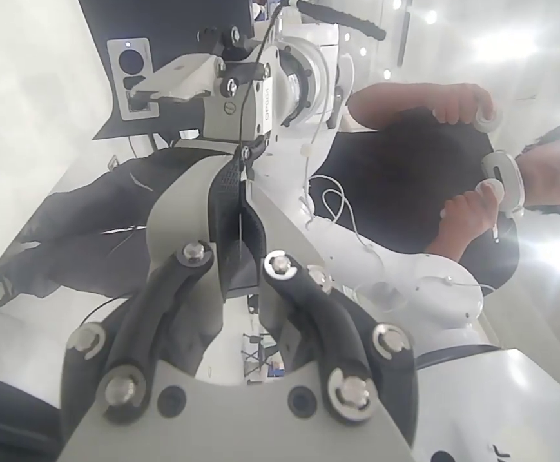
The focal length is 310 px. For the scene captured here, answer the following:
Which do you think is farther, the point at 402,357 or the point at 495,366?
the point at 495,366

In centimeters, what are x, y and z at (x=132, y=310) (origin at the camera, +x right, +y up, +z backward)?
(-3.7, -2.0, -7.7)

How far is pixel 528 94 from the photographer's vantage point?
381.0 centimetres

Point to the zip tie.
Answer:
(240, 225)

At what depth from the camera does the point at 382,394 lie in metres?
0.072

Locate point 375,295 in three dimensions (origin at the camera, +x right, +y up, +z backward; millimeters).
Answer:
(148, -99, -518)

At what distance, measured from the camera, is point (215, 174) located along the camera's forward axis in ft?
0.370

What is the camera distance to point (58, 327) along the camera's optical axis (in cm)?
111.6

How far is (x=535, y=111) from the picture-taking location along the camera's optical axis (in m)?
3.798

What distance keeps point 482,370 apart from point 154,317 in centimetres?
43.3

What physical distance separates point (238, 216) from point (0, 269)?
1.126 metres

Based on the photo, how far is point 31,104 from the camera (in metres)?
0.297

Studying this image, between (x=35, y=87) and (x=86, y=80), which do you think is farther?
(x=86, y=80)

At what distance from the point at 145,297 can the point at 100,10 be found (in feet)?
2.528

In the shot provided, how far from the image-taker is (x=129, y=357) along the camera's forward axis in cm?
6.6

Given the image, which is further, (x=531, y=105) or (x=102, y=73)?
(x=531, y=105)

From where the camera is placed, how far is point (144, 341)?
70 mm

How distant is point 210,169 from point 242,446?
3.42 inches
